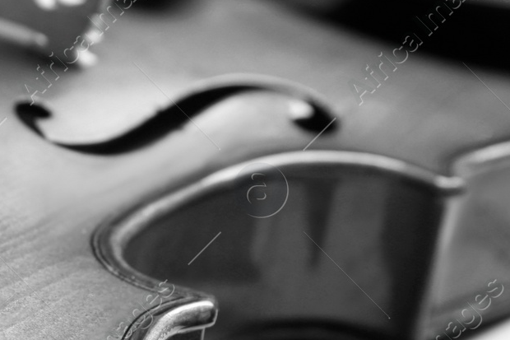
Camera-to-violin f-hole range?
A. 68 cm B. 34 cm
-> B
Is pixel <20, 193> or pixel <391, 327> the nearer one?
A. pixel <20, 193> B. pixel <391, 327>
-> A
What's the camera's distance to pixel <410, 312>?
A. 18 cm B. 35 cm
-> B
What distance is pixel <176, 11> from the camera at?
A. 23 cm B. 38 cm C. 14 cm
-> B
Between pixel <176, 11> and the violin f-hole @ <186, 111>, what's the distance?
A. 12 cm B. 5 cm C. 4 cm D. 8 cm
-> B
From pixel <391, 327>, how far is pixel <20, 193>?
A. 6 cm B. 9 cm
-> B
